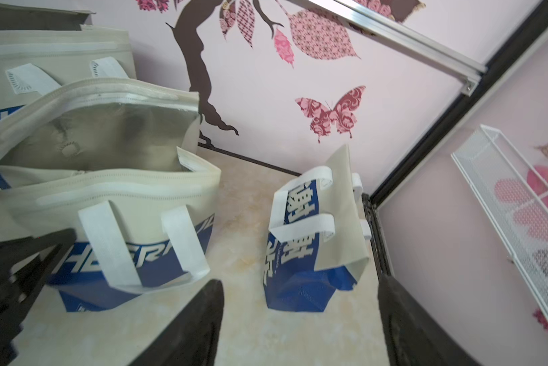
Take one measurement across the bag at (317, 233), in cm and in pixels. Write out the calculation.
Physical span ≈ 26.5 cm
Edge pixels: (313, 311), (322, 166)
Apparent span = √((322 − 313)² + (311 − 166)²) = 145 px
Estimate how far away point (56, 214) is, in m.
0.231
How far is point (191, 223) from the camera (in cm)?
27.6
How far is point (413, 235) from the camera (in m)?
0.606
